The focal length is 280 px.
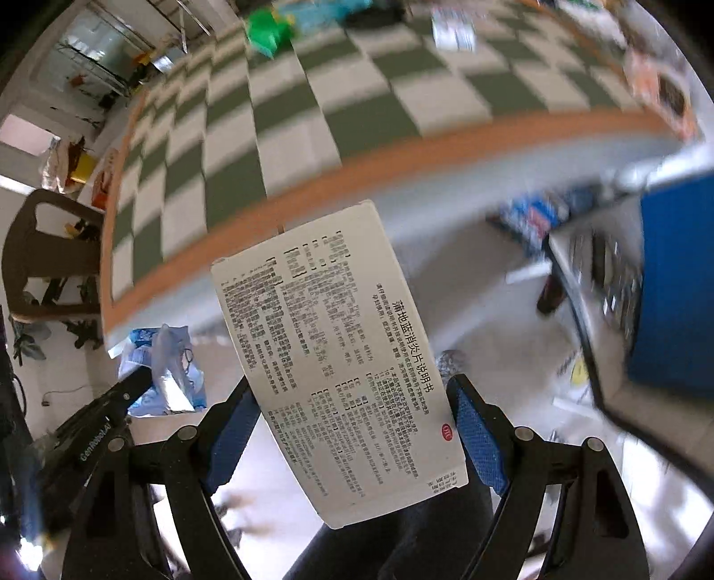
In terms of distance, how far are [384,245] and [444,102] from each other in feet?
0.658

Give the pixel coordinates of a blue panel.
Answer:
(678, 285)

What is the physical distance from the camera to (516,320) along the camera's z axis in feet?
2.698

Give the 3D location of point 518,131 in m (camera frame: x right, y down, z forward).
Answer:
(0.146, -0.155, 0.177)

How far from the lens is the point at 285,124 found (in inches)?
9.18

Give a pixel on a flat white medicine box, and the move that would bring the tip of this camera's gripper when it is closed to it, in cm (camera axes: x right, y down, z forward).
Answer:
(335,357), offset (-0.9, -1.7, -2.6)

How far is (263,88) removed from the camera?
25.4 cm

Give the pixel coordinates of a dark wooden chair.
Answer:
(48, 254)

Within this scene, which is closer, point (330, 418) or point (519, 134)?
point (330, 418)

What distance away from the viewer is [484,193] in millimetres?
218

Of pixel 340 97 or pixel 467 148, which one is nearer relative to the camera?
pixel 467 148

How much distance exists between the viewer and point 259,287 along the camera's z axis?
0.342ft

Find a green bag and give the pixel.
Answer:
(267, 26)

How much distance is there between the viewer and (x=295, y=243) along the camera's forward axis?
4.19 inches

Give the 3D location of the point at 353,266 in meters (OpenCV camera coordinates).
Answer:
(-0.001, -0.015, 0.107)

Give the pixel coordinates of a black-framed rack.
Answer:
(593, 285)

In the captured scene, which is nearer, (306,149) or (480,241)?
(306,149)

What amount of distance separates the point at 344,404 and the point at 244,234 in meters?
0.186

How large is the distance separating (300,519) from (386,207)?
1277mm

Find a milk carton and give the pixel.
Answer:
[454, 31]

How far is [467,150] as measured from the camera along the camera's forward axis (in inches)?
7.35

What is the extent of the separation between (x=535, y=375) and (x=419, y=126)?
2.985 ft

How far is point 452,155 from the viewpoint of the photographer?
189 mm
